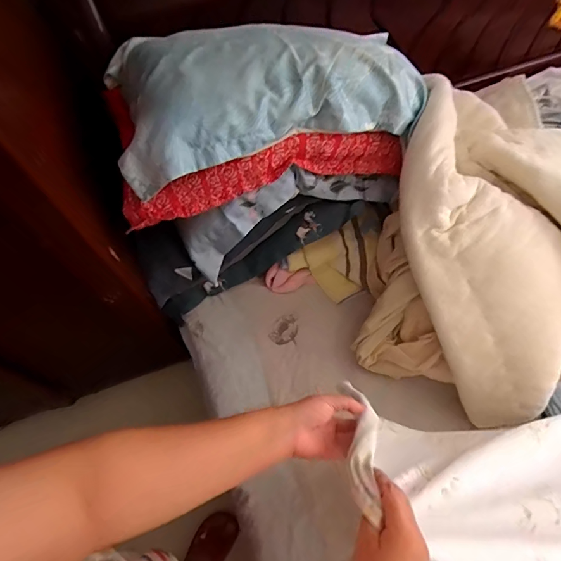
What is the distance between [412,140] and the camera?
805 millimetres

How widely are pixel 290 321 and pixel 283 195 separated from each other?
339mm

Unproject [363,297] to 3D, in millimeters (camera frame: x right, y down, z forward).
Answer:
(223, 45, 1030)

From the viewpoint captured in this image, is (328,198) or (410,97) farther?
(328,198)

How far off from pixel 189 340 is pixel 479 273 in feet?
2.46

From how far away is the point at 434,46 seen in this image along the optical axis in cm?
113.7

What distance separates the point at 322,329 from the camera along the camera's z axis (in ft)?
3.31

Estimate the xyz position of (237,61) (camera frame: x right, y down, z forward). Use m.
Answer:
(-0.082, -0.415, 0.731)

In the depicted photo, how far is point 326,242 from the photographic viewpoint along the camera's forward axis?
102.4 cm

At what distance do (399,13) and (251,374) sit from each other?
1.06 meters

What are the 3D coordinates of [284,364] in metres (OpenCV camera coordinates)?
(0.011, 0.217, 0.996)

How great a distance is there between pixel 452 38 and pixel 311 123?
69.0cm

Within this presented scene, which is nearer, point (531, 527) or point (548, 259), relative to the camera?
point (531, 527)

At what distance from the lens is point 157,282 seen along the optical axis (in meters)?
0.98

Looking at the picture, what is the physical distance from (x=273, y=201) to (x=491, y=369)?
0.58 meters

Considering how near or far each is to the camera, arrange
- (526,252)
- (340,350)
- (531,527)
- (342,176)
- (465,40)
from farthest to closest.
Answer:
(465,40), (340,350), (342,176), (526,252), (531,527)

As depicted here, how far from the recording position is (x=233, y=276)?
3.449 ft

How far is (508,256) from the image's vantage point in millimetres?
749

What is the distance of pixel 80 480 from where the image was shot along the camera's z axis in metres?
0.32

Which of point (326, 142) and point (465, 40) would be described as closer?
point (326, 142)

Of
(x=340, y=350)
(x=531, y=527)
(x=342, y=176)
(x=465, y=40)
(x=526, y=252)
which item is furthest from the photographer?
(x=465, y=40)

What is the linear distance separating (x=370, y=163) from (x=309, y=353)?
0.49 metres

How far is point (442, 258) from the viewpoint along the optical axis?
30.39 inches
